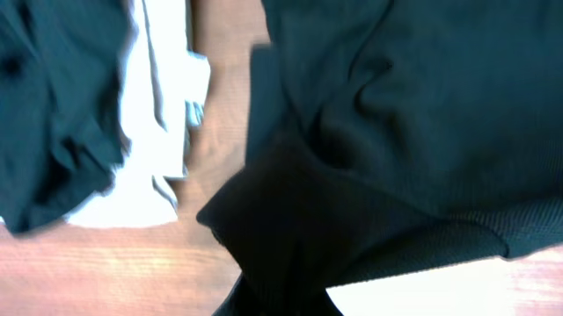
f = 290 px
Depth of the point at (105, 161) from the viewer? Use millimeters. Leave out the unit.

246

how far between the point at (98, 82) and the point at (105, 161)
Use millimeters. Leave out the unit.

75

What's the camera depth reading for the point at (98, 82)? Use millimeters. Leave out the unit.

204

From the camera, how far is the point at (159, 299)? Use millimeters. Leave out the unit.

361

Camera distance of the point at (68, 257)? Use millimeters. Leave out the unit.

379

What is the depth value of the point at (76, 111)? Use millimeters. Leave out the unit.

203

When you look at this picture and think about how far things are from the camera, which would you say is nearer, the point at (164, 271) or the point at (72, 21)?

point at (72, 21)

